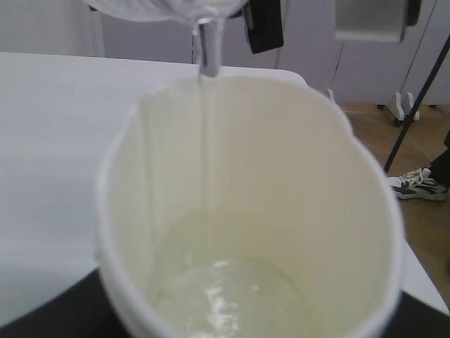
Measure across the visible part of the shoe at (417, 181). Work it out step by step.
Actual size ≈ 12.8 cm
Edges: (416, 198), (418, 169)
Size in the image = sqrt((418 - 416)^2 + (198 - 169)^2) = 29 px
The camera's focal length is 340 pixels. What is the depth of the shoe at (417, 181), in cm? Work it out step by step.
Distance = focal length * actual size / size in the image = 340 * 12.8 / 29 = 150.1 cm
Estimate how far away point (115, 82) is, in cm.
41.2
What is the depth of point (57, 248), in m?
0.209
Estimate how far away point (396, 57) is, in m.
1.902
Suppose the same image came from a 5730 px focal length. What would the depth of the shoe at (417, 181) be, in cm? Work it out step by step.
Distance = focal length * actual size / size in the image = 5730 * 12.8 / 29 = 2529.1 cm
